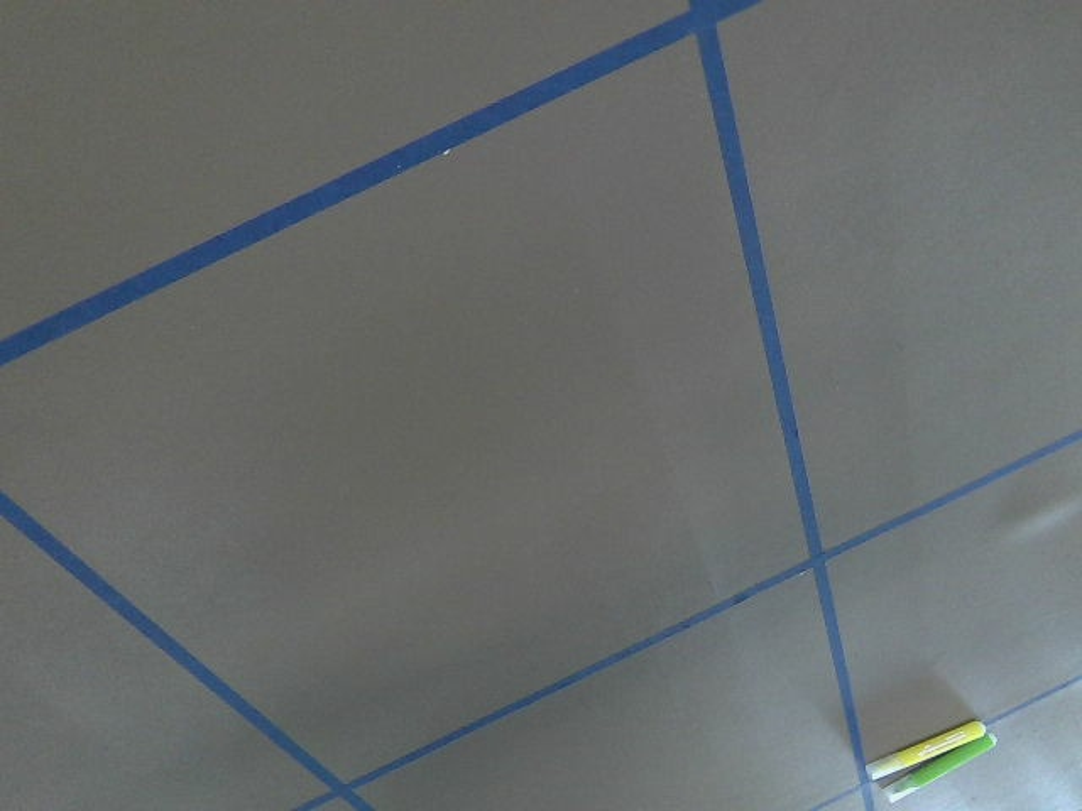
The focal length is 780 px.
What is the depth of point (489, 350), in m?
0.411
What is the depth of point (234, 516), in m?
0.427
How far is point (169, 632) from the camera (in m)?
0.461
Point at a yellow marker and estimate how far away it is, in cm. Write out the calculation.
Location: (952, 739)
Edge pixels: (870, 773), (984, 725)
Span in the image = √((984 - 870)² + (773 - 725)²) = 124 px
True span ≈ 12.7 cm
Distance from the camera = focal length × true span / span in the image = 780 × 12.7 / 124 = 79.9 cm
